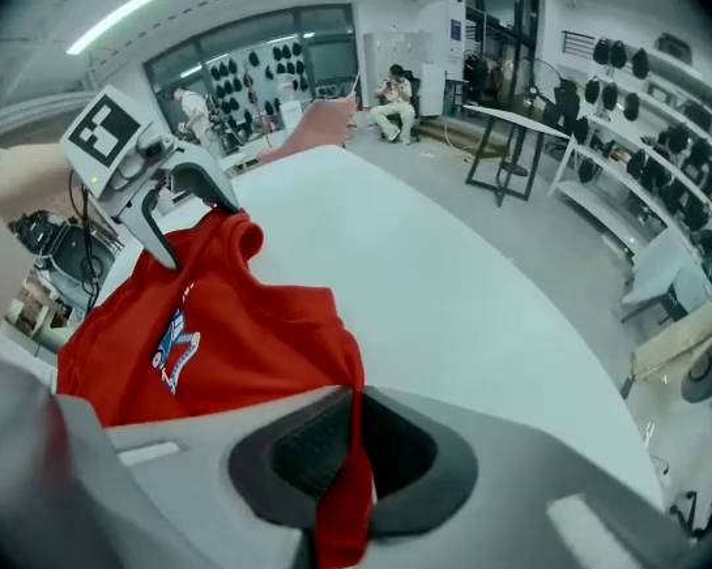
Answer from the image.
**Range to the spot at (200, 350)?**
About 5.2 in

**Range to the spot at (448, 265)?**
About 6.7 in

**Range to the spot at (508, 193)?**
About 63.7 in

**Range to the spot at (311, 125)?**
About 41.3 in

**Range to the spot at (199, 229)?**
About 7.9 in

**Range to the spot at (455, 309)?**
About 5.6 in

